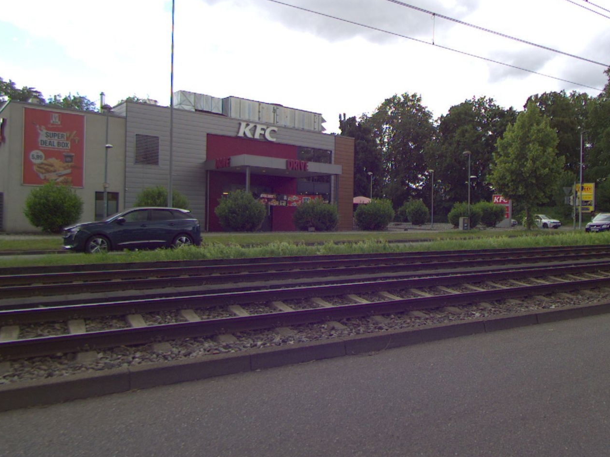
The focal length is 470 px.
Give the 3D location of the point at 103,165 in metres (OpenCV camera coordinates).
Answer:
(-12.03, -3.65, 28.68)

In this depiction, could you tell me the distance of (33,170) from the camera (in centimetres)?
2648

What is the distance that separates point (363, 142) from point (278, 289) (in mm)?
54513

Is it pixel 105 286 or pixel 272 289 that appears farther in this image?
pixel 105 286

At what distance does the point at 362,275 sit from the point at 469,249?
766 centimetres

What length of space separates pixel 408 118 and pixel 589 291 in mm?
71139

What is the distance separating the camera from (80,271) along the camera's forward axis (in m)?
9.12

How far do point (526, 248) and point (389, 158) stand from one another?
62.0 meters

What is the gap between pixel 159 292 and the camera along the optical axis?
712 cm

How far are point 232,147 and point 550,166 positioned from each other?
75.5 ft

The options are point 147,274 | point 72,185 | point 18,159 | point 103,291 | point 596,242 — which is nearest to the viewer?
point 103,291

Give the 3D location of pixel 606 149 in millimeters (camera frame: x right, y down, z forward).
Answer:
(40205, -10107, 61314)

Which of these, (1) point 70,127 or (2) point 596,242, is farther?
(1) point 70,127

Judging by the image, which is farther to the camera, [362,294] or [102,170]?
[102,170]

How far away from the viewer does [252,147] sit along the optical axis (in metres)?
35.1

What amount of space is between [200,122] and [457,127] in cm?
4605

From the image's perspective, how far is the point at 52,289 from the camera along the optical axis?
7.57 meters

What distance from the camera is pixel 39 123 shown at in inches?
1043

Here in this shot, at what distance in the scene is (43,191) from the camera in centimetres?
2170

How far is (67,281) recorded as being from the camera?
884 centimetres

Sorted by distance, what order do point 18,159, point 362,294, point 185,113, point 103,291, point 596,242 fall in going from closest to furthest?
point 103,291 < point 362,294 < point 596,242 < point 18,159 < point 185,113

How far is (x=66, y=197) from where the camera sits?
22006 millimetres

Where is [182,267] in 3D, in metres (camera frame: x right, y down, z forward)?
(-2.56, 0.78, 10.03)
